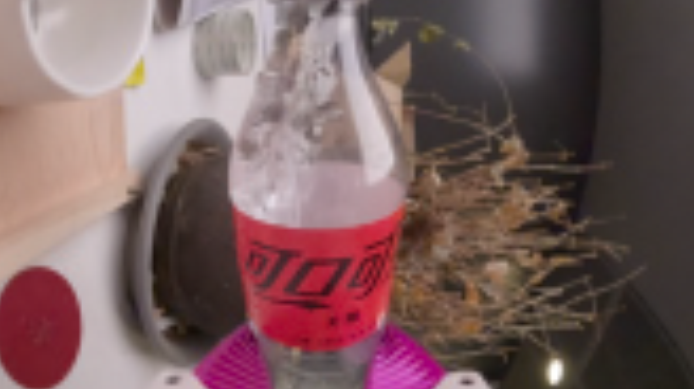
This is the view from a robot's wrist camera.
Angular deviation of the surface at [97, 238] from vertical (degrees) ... 90
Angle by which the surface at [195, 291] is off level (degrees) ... 80
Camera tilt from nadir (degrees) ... 88
